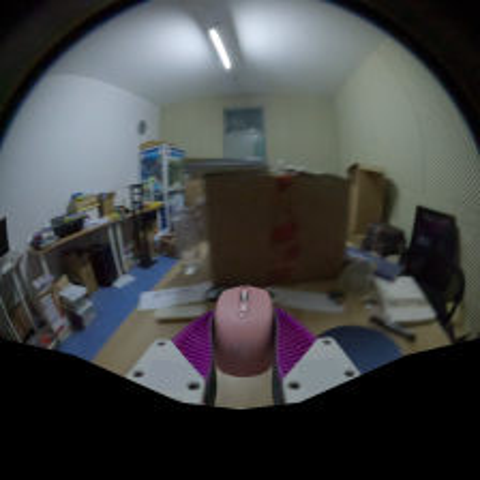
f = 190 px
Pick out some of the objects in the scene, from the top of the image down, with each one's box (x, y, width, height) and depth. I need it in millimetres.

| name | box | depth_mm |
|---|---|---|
| cardboard box | [347, 163, 39, 73] | 1704 |
| cardboard box | [204, 174, 145, 113] | 481 |
| cardboard box | [99, 193, 17, 23] | 1934 |
| clear plastic bottle | [171, 208, 28, 66] | 572 |
| black backpack | [362, 223, 43, 34] | 1403 |
| white paper sheet | [139, 283, 73, 28] | 497 |
| white paper sheet | [268, 287, 77, 26] | 442 |
| dark blue mouse pad | [317, 326, 86, 47] | 240 |

